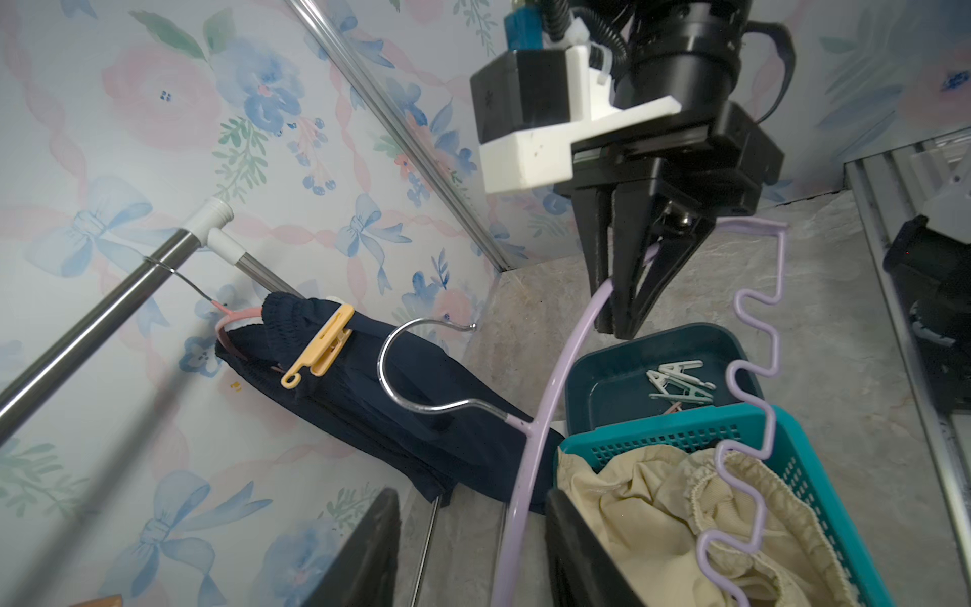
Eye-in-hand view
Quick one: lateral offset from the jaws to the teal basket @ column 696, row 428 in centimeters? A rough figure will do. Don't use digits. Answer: Right by twenty-five centimetres
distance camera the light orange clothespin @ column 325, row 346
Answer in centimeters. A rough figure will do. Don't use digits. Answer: Twenty-seven centimetres
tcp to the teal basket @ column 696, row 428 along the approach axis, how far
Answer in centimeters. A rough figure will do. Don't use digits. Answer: Twenty-two centimetres
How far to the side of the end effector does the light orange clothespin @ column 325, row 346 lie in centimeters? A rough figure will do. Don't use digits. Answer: Left by twelve centimetres
